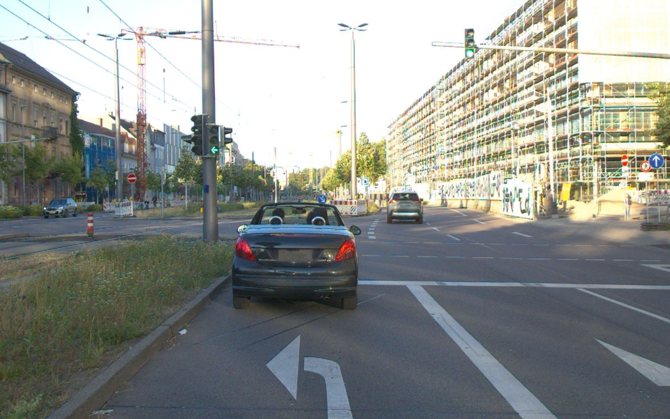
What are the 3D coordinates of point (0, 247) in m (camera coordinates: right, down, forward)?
(-9.51, 1.03, 20.23)

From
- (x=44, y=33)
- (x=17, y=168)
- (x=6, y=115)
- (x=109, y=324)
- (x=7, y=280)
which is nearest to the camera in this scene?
(x=109, y=324)

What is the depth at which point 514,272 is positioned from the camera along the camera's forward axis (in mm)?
14142

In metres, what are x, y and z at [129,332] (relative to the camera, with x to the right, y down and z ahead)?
(-2.04, 1.17, 7.08)

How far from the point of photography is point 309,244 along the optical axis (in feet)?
29.6

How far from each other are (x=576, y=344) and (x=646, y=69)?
5821 cm

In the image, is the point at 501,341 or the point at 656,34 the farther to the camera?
the point at 656,34

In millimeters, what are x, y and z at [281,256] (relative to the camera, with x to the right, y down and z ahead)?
(-676, 571, 9007)

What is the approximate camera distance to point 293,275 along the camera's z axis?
901 centimetres

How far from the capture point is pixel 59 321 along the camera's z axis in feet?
24.6

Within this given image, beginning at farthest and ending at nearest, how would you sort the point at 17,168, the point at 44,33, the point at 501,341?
1. the point at 17,168
2. the point at 44,33
3. the point at 501,341

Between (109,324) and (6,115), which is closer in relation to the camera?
(109,324)

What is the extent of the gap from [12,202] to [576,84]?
186 ft

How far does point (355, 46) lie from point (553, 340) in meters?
42.7

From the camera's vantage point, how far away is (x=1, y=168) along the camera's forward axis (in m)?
61.8

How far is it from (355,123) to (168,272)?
3780 cm

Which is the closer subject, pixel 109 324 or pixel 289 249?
pixel 109 324

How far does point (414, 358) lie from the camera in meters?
6.72

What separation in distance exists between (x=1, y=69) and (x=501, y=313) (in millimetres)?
74414

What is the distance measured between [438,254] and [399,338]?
10.6 meters

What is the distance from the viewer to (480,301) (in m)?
10.4

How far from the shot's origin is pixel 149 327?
7.54 metres

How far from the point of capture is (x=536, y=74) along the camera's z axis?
253 ft
